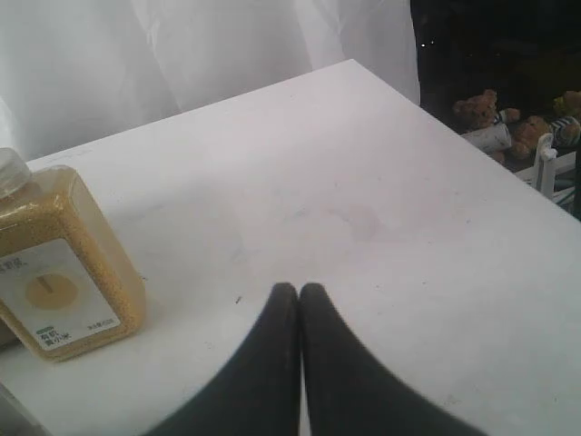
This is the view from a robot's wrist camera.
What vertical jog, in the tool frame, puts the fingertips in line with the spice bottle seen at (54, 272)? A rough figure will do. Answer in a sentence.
The TCP, moving up or down in the tool frame to center on the spice bottle seen at (54, 272), needs to go 0.08 metres down.

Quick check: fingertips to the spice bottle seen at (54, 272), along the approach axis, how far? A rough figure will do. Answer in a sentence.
Measured along the approach axis, the fingertips are short of the spice bottle seen at (54, 272) by 0.16 metres.

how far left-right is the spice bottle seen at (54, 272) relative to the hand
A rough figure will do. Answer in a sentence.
Taken left-right from the claw, the spice bottle seen at (54, 272) is located 0.16 metres left.

